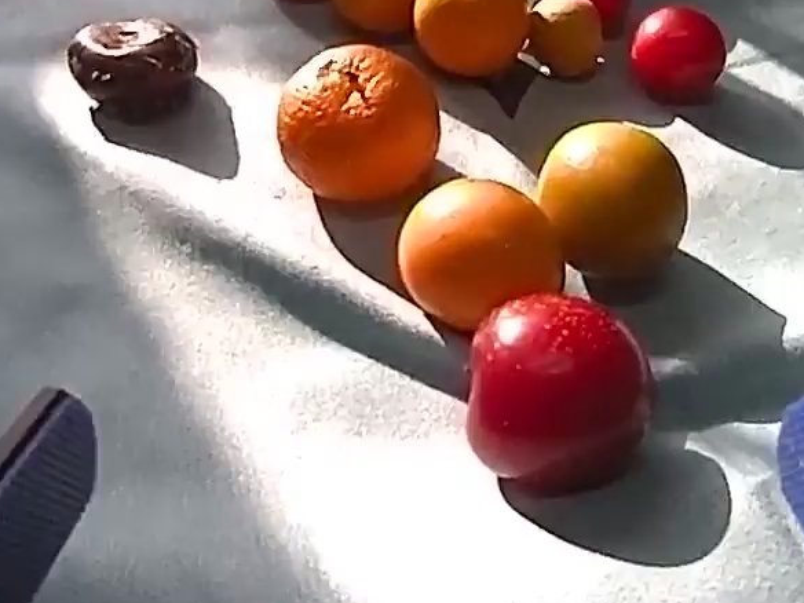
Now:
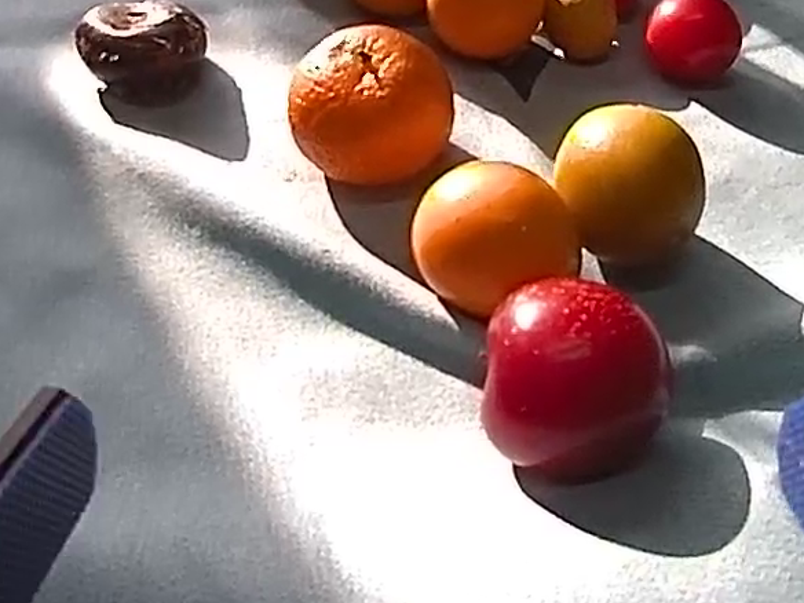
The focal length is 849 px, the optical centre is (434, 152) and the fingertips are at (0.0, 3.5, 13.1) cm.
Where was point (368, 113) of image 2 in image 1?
[355, 131]
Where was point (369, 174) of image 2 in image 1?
[357, 191]
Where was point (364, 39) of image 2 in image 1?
[351, 58]
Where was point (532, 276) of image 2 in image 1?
[516, 292]
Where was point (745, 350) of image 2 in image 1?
[727, 363]
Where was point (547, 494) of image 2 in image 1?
[530, 506]
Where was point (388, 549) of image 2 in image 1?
[376, 560]
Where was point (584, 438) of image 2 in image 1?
[566, 450]
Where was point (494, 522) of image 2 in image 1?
[479, 532]
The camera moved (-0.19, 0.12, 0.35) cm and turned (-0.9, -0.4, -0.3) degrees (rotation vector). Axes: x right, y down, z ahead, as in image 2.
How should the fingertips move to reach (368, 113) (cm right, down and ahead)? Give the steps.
In image 1: (355, 131)
Lens distortion: small
With the camera's turn undone = (355, 131) rotated by (0.9, 0.4, 0.3) degrees = (361, 117)
Disparity in x = 361 − 368 = -7 px, too small to triangulate
Depth by eye ≈ 21.1 cm
Right of the camera = (x − centre x) × depth ÷ focal length = (368 − 434) × 21.1 ÷ 849 = -1.6 cm
Down from the camera = (y − centre y) × depth ÷ focal length = (113 − 152) × 21.1 ÷ 849 = -1.0 cm
From the fingertips = (right, down, depth) − fingertips = (-1.6, -1.0, 21.1) − (0.0, 3.5, 13.1) = (-1.6, -4.5, 8.0) cm
Between the fingers? no
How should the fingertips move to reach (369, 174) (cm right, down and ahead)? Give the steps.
In image 1: (357, 191)
Lens distortion: small
With the camera's turn undone = (357, 191) rotated by (0.9, 0.4, 0.3) degrees = (363, 177)
Disparity in x = 363 − 369 = -6 px, too small to triangulate
Depth by eye ≈ 21.8 cm
Right of the camera = (x − centre x) × depth ÷ focal length = (369 − 434) × 21.8 ÷ 849 = -1.7 cm
Down from the camera = (y − centre y) × depth ÷ focal length = (174 − 152) × 21.8 ÷ 849 = 0.6 cm
From the fingertips = (right, down, depth) − fingertips = (-1.7, 0.6, 21.8) − (0.0, 3.5, 13.1) = (-1.7, -2.9, 8.7) cm
Between the fingers? no
